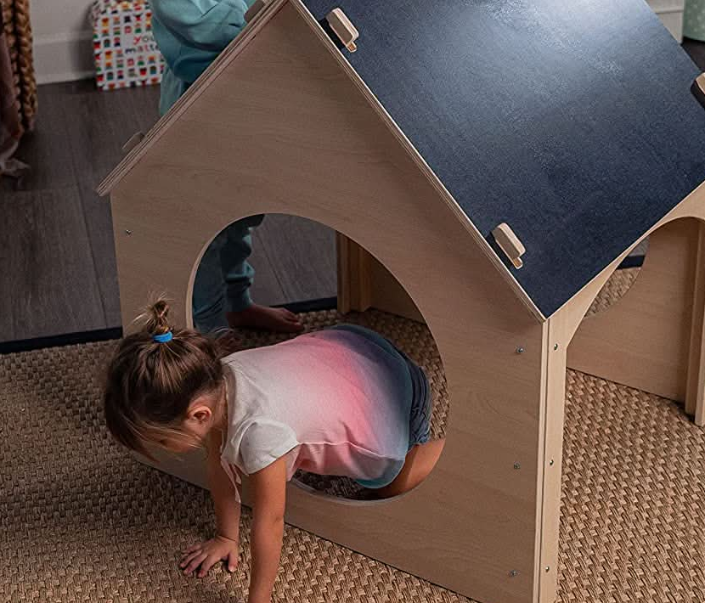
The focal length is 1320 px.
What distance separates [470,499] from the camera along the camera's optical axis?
1.71 metres

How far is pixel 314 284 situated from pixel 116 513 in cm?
76

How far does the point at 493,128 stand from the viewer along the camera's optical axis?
5.22ft

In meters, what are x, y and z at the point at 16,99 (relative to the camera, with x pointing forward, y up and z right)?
(3.13, 0.49, -0.81)

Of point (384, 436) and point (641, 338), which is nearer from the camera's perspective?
point (384, 436)

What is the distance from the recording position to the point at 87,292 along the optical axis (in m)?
2.56

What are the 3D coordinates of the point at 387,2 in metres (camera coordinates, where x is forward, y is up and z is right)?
(1.57, 0.36, 0.04)

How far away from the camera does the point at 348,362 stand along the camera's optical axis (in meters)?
1.82

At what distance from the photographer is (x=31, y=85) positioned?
3.30 m

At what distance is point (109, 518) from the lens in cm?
197

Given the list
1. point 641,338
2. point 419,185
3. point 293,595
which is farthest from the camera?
point 641,338

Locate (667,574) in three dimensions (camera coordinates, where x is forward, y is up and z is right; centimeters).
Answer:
(184, -36, 42)

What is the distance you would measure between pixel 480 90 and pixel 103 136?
1.88 metres

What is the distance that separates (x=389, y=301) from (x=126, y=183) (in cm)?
76

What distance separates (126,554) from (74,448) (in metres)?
0.27

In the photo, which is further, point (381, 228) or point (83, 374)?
point (83, 374)

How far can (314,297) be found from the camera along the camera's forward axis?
2544 millimetres

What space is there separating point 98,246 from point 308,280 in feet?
1.54

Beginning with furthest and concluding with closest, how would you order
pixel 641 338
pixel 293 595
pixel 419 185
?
pixel 641 338, pixel 293 595, pixel 419 185

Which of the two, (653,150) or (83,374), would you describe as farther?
(83,374)

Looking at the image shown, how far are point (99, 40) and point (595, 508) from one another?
7.06 ft

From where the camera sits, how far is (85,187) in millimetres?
3022

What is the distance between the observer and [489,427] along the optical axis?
1.64 meters
